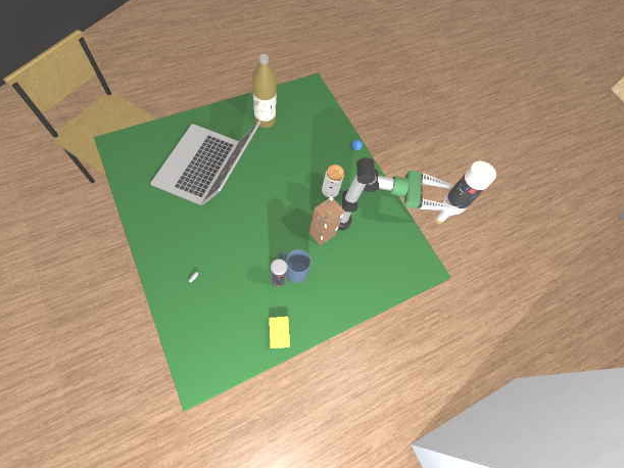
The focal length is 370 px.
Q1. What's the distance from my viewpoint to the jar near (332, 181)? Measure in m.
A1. approx. 1.33 metres

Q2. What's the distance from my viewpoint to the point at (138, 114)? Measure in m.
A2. approx. 2.10 metres

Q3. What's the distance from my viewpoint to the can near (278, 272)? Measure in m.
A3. approx. 1.15 metres

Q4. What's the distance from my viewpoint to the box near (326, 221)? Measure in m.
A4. approx. 1.18 metres

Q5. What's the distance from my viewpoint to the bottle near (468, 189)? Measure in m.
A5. approx. 1.12 metres

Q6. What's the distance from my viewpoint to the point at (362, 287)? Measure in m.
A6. approx. 1.30 metres

